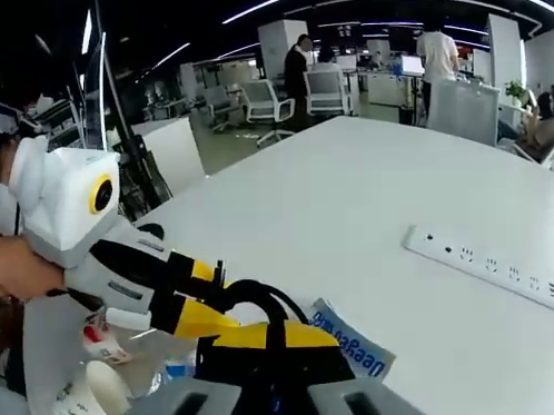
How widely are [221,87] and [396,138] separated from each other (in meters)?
4.599

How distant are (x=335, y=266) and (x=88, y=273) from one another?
0.247m

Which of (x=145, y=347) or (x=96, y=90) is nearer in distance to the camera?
(x=145, y=347)

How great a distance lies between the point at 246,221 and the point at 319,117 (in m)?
2.587

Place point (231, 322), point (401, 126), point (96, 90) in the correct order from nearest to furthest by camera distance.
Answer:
point (231, 322) → point (96, 90) → point (401, 126)

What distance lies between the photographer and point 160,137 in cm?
160.3

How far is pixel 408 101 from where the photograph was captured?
3877 mm

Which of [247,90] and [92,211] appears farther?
[247,90]

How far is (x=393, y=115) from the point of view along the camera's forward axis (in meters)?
3.798

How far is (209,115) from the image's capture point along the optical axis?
4.361 meters

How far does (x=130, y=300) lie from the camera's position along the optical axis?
11.7cm

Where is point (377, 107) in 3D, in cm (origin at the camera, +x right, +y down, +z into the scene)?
(215.6, -214.8, 435.9)

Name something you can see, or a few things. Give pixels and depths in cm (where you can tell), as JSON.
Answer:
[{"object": "packet", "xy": [348, 346], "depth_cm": 16.2}, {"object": "cable", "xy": [248, 289]}, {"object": "white power strip", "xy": [485, 268]}]

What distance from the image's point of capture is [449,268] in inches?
8.67

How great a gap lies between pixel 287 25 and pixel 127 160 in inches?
233.82

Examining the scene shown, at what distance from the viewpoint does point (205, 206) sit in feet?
1.425

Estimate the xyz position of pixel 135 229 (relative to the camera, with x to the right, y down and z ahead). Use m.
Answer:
(-0.118, 0.018, 0.170)

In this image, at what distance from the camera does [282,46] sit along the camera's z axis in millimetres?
4760
